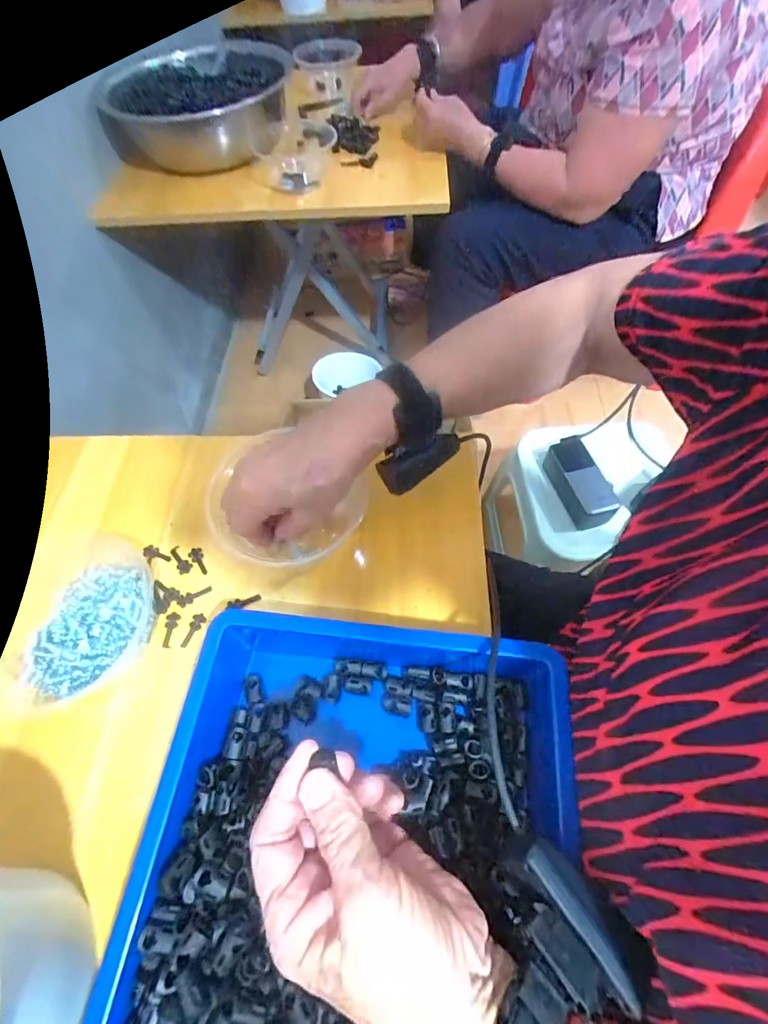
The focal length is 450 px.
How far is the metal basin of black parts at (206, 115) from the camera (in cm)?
80.0
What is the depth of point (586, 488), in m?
0.652
